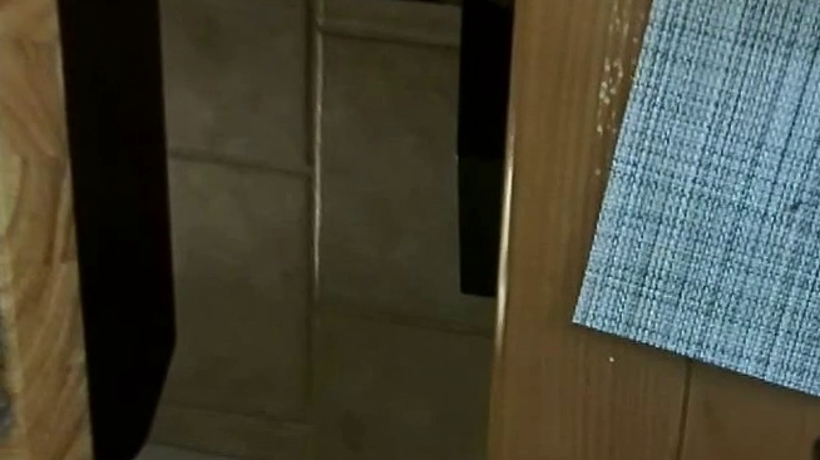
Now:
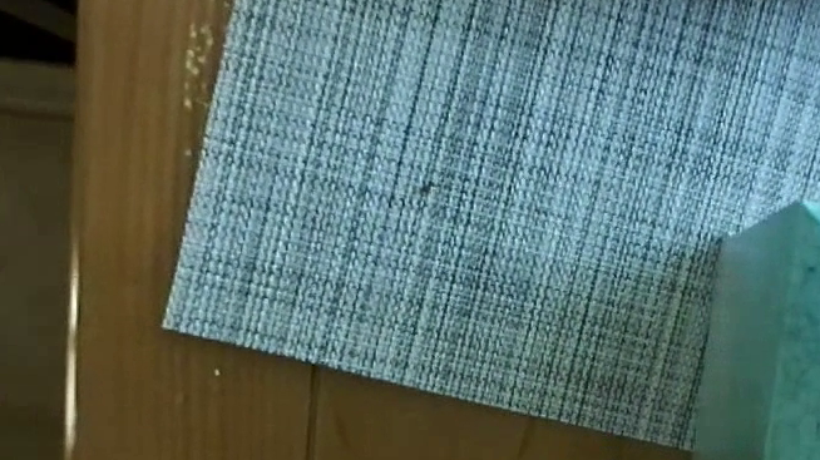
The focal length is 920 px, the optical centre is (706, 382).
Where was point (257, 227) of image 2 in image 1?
[651, 238]
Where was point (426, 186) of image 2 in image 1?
[796, 204]
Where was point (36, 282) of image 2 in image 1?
[367, 191]
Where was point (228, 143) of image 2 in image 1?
[632, 165]
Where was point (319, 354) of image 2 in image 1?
[695, 349]
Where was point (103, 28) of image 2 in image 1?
[535, 65]
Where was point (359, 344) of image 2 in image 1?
[729, 342]
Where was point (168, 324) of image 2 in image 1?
[577, 318]
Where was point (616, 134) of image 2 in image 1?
out of view
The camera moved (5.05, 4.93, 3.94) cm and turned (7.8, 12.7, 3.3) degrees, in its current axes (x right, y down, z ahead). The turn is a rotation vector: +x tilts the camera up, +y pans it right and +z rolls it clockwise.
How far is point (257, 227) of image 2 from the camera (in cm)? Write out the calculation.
In image 1: (651, 238)
Lens distortion: small
Corrected for the turn = (651, 238) rotated by (-7.8, -12.7, -3.3) degrees = (437, 371)
Parallax in x = 437 - 257 = 180 px
Pixels from centre = 437 - 706 = -269 px
Depth = (focal length × move right - pixels from centre × move ahead) / parallax = (920 × 5.05 - (-269) × 3.94) / 180 = (4646 - (-1059.86)) / 180 = 5705.86 / 180 = 31.7 cm
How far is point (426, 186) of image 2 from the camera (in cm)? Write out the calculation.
In image 1: (796, 204)
Lens distortion: small
Corrected for the turn = (796, 204) rotated by (-7.8, -12.7, -3.3) degrees = (584, 332)
Parallax in x = 584 - 426 = 158 px
Pixels from centre = 584 - 706 = -122 px
Depth = (focal length × move right - pixels from centre × move ahead) / parallax = (920 × 5.05 - (-122) × 3.94) / 158 = (4646 - (-480.68)) / 158 = 5126.68 / 158 = 32.4 cm
